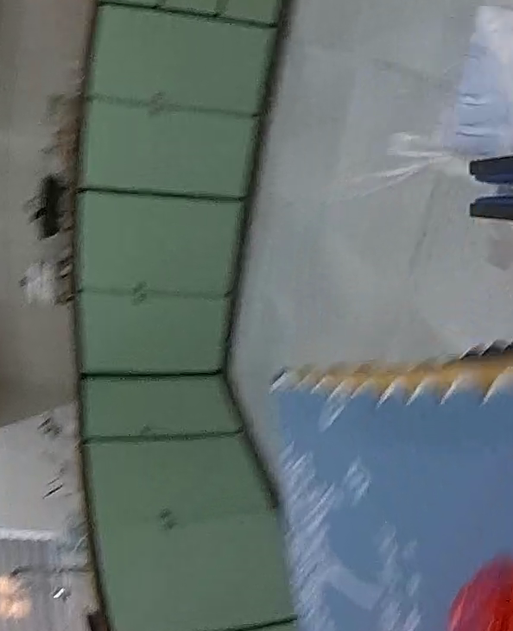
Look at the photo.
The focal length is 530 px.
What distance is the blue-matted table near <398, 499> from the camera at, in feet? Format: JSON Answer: {"result_ft": 1.0}
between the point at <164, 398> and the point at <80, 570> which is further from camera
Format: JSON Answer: {"result": "point at <164, 398>"}
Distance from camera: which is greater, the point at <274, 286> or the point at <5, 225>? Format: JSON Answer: {"result": "point at <5, 225>"}
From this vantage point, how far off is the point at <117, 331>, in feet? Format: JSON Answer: {"result_ft": 8.0}
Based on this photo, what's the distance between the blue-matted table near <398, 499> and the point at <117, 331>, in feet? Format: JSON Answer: {"result_ft": 7.4}
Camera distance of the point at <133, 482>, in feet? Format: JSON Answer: {"result_ft": 6.7}
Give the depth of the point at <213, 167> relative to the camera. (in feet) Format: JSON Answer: {"result_ft": 7.0}
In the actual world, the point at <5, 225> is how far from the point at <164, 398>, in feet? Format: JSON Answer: {"result_ft": 4.0}
